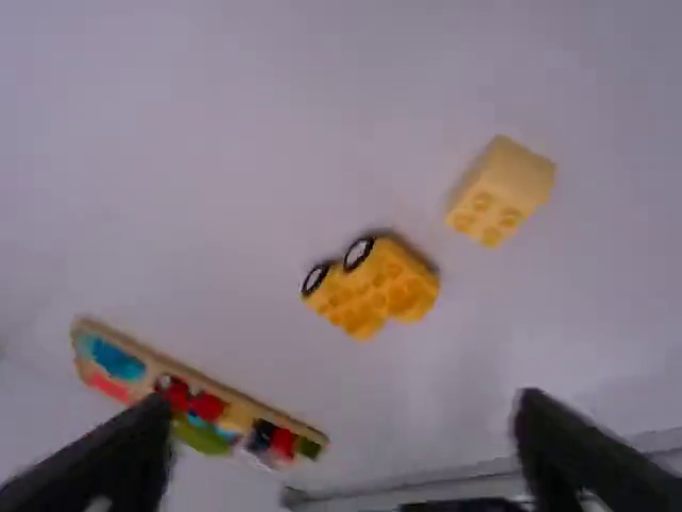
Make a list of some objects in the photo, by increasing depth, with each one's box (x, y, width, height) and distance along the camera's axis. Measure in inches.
yellow toy block: [445, 135, 110, 112]; 7.4 in
yellow toy block: [302, 237, 137, 103]; 10.1 in
wooden toy puzzle board: [70, 318, 258, 149]; 22.0 in
yellow toy block: [215, 403, 43, 32]; 22.3 in

